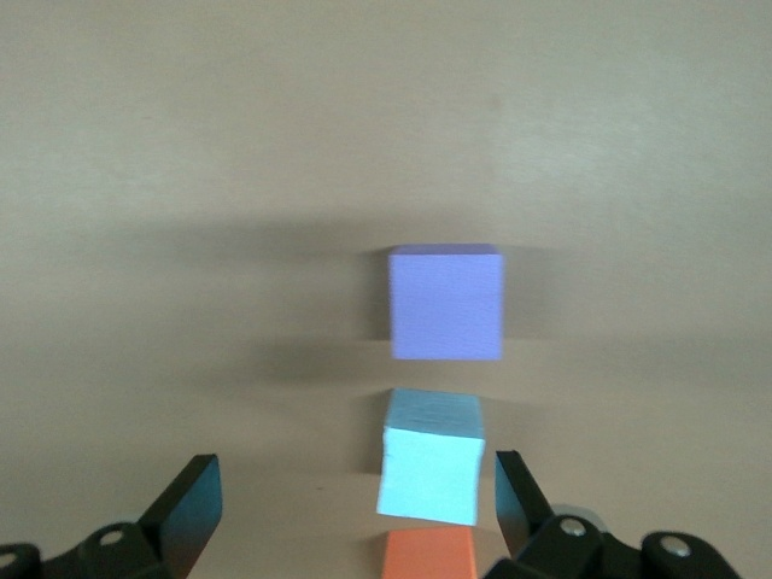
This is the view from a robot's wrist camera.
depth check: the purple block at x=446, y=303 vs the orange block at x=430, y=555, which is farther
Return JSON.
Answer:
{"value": "orange block"}
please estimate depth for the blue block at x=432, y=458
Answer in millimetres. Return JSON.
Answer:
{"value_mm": 278}
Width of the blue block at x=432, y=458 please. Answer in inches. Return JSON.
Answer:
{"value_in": 2.3}
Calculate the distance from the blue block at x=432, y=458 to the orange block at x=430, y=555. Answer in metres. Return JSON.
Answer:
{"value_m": 0.105}
